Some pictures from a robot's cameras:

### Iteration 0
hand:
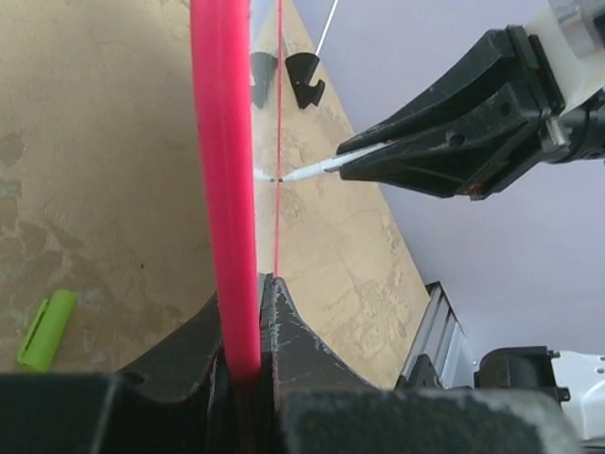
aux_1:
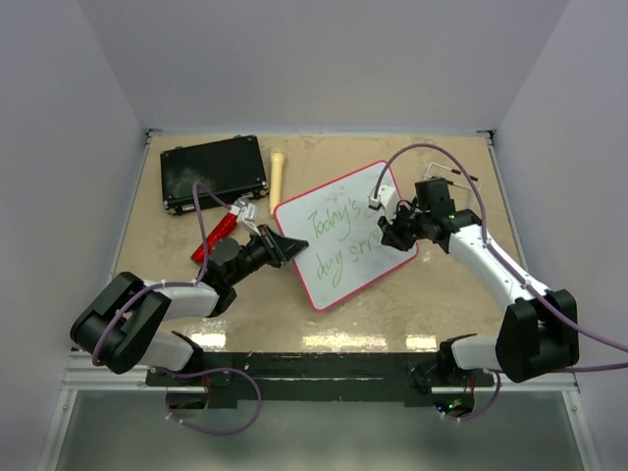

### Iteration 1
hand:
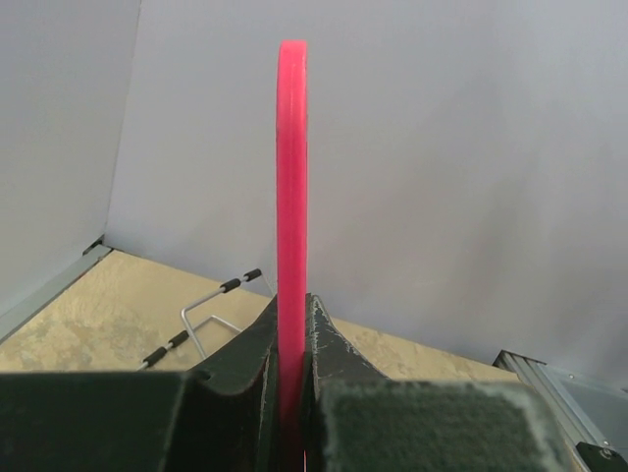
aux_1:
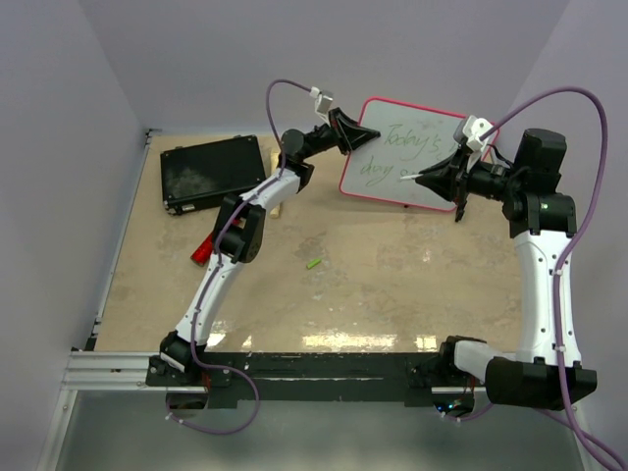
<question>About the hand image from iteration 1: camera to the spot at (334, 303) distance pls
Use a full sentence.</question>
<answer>From where the picture was taken, the spot at (334, 303) is about 0.665m away.</answer>
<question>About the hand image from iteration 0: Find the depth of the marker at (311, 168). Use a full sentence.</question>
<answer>The photo places the marker at (311, 168) at a depth of 0.331m.</answer>
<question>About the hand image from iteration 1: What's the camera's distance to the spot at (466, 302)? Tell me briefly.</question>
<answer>The spot at (466, 302) is at a depth of 0.669m.</answer>
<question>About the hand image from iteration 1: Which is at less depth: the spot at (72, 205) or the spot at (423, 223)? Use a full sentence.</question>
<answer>Comparing how far the spot at (72, 205) and the spot at (423, 223) are from the camera, the nearer is the spot at (72, 205).</answer>
